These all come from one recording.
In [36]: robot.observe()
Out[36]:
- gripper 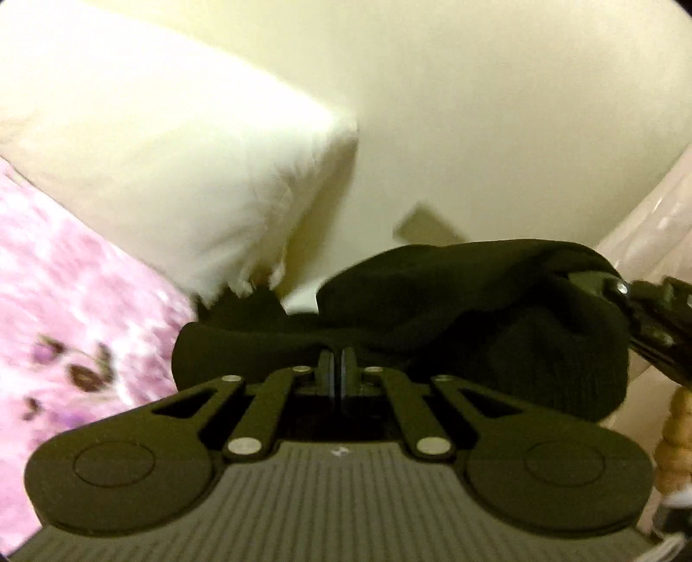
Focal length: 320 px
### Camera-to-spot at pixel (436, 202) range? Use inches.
Estimated at 21.4 inches.

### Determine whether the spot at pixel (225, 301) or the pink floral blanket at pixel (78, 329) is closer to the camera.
Closer: the pink floral blanket at pixel (78, 329)

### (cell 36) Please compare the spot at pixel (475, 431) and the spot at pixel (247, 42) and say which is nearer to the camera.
The spot at pixel (475, 431), it seems.

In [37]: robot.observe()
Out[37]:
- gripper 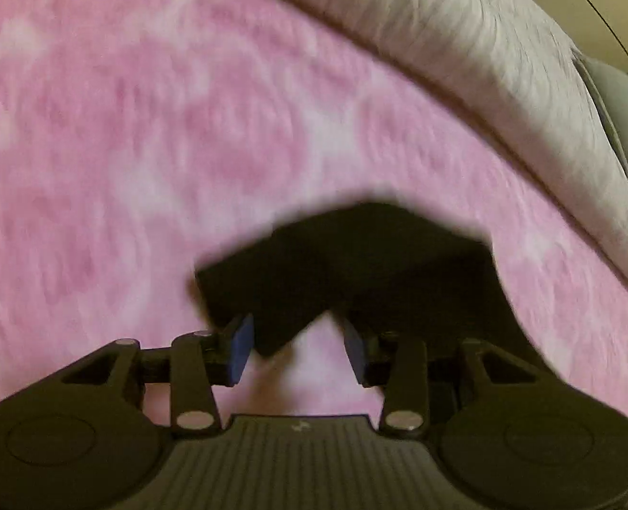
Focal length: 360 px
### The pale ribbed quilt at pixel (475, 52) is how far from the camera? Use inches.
I'd estimate 11.6 inches.

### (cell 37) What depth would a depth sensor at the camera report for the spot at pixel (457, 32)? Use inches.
Its depth is about 11.3 inches.

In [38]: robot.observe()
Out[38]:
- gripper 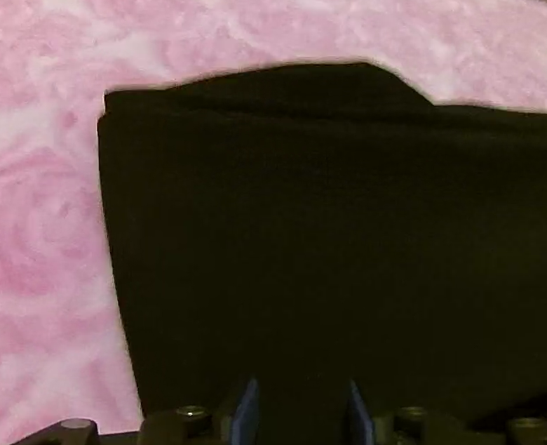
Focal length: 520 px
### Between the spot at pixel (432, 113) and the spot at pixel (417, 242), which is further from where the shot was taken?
The spot at pixel (432, 113) is the farther one.

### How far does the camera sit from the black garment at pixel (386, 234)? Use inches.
9.6 inches.

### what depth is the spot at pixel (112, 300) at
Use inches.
I'd say 8.1 inches.

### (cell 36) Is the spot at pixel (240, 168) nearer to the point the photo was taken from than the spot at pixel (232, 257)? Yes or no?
yes

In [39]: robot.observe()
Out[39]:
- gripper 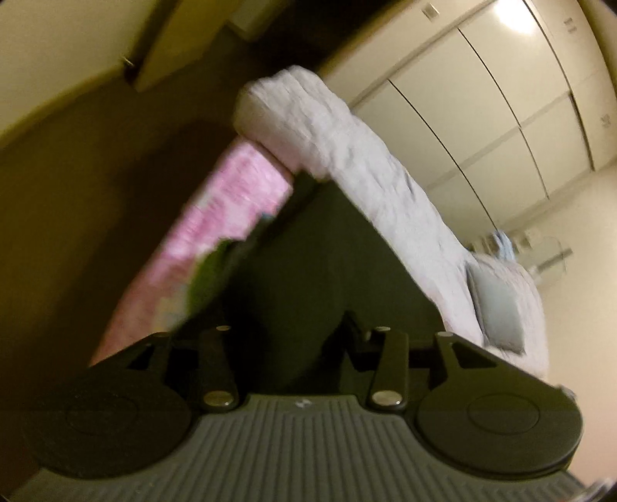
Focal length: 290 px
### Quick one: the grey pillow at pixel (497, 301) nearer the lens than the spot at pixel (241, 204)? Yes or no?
no

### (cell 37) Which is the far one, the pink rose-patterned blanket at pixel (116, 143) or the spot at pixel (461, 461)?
Looks like the pink rose-patterned blanket at pixel (116, 143).

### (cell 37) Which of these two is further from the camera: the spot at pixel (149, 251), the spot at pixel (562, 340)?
The spot at pixel (562, 340), I'd say.

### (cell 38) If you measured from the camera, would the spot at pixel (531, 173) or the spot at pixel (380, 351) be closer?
The spot at pixel (380, 351), it seems.

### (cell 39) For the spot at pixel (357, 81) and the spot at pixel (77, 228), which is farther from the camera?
That would be the spot at pixel (357, 81).

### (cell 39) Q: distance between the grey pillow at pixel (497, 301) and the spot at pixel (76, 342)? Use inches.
About 63.1 inches.

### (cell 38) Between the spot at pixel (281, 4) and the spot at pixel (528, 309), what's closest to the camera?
Pretty sure it's the spot at pixel (528, 309).

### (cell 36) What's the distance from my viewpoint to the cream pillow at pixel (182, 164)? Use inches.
Estimated at 13.9 inches.

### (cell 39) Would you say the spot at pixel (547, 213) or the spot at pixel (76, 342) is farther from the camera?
the spot at pixel (547, 213)

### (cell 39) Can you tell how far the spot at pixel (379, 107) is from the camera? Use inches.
Roughly 71.1 inches.

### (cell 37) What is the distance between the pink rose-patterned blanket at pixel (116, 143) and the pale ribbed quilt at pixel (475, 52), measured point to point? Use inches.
approx 13.4 inches

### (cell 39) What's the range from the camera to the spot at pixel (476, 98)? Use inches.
It's about 62.8 inches away.

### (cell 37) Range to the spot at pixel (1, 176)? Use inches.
Its depth is about 5.9 inches.

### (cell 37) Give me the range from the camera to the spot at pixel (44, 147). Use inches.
It's 6.6 inches away.

